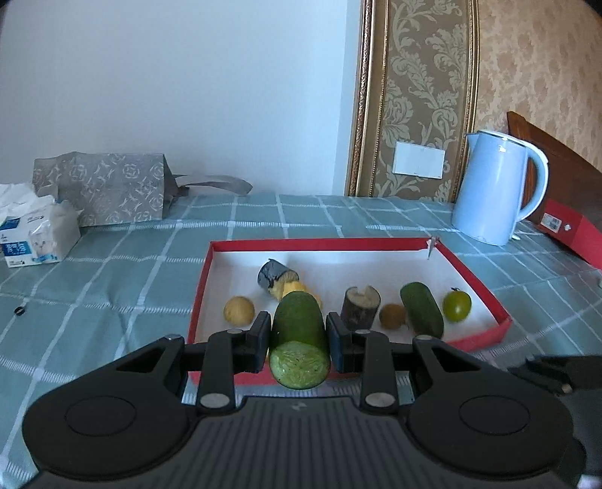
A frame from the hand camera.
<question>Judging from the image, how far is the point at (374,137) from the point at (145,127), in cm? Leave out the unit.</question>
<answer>61.6</answer>
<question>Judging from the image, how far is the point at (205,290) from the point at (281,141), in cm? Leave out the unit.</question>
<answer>57.0</answer>
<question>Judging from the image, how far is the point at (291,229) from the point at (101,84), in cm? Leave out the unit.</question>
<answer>69.9</answer>
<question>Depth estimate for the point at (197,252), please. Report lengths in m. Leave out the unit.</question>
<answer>0.378</answer>
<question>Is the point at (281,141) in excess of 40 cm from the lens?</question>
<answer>yes</answer>
